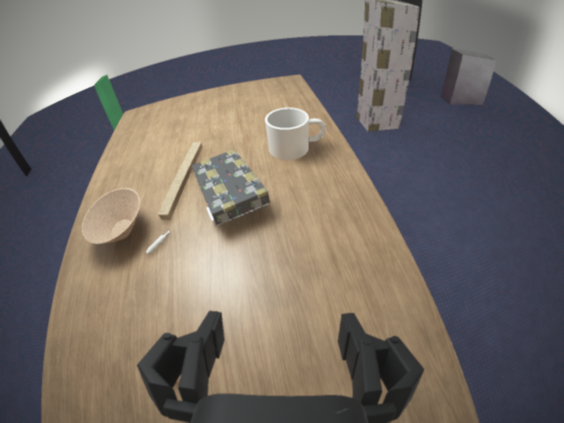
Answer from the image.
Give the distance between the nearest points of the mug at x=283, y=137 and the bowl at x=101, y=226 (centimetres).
~26cm.
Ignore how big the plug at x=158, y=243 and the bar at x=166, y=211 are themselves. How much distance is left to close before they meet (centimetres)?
~3cm.
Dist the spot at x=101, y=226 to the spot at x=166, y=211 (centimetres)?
~13cm.
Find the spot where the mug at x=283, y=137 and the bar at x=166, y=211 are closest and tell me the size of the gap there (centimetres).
~15cm.
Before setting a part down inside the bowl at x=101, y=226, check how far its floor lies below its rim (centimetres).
~4cm.
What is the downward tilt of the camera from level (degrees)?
~50 degrees.
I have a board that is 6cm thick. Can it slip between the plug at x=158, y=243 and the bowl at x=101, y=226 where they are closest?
No.
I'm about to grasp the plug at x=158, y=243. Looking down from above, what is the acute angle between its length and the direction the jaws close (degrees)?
~55 degrees.
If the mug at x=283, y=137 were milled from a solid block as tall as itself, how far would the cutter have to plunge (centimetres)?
~6cm.
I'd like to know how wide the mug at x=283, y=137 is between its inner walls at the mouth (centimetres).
~7cm.
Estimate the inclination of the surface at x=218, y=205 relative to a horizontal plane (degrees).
~7 degrees.
